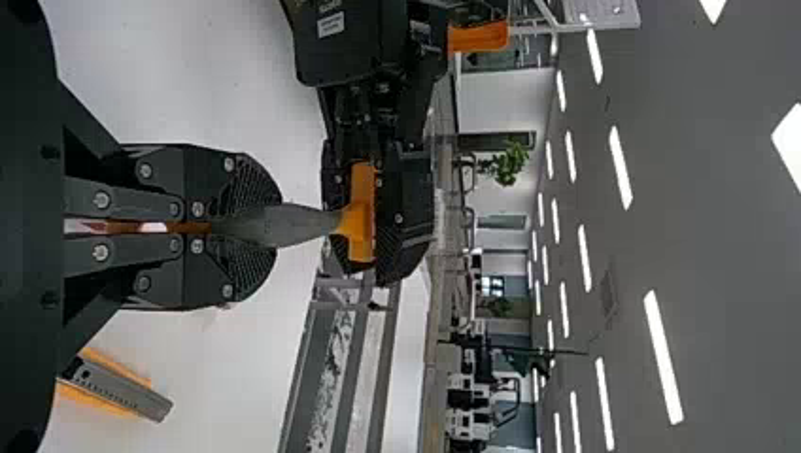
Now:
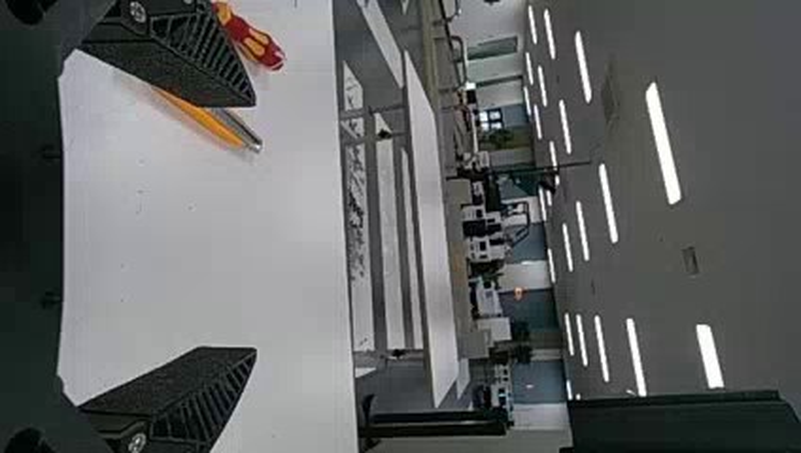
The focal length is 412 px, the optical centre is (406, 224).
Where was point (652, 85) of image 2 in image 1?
[651, 293]
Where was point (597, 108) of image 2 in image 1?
[596, 299]
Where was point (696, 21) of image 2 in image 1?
[691, 244]
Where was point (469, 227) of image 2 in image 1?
[454, 397]
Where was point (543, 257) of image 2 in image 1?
[530, 446]
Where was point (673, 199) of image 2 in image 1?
[674, 418]
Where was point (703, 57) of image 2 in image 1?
[700, 279]
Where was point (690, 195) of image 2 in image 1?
[693, 419]
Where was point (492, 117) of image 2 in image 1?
[493, 284]
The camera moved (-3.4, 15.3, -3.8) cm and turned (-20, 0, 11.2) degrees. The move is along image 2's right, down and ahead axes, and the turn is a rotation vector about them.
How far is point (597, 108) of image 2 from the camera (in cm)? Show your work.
In image 1: (596, 299)
Lens distortion: small
Without the rotation = (596, 299) rotated by (20, 0, -11.2) degrees = (595, 115)
Shift in y = 115 − 108 = 7 px, too small to triangulate
Depth by eye ≈ 654.9 cm
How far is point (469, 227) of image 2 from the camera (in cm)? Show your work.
In image 1: (454, 397)
Lens distortion: small
Without the rotation = (454, 397) rotated by (20, 0, -11.2) degrees = (467, 233)
Shift in y = 233 − 227 = 6 px, too small to triangulate
Depth by eye ≈ 960.3 cm
